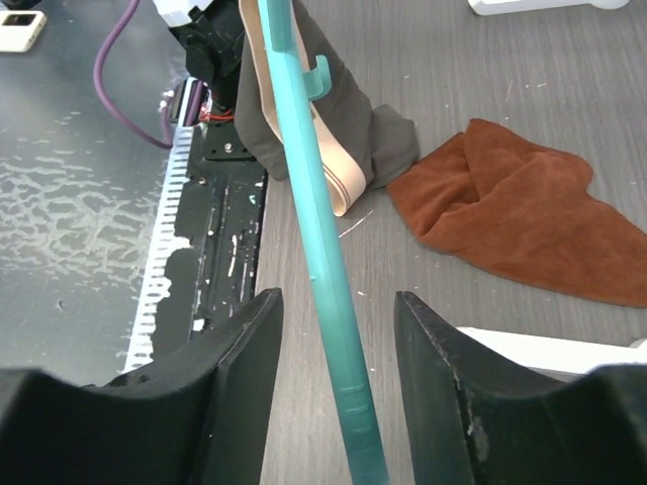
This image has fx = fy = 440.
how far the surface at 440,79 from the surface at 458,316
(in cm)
~30.8 cm.
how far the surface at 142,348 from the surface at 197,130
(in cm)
~27.8 cm.
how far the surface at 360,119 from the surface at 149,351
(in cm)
~33.5 cm.
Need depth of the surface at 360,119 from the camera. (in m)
~0.477 m.
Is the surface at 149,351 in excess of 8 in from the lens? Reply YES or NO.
YES.
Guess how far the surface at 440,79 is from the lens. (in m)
~0.553 m.
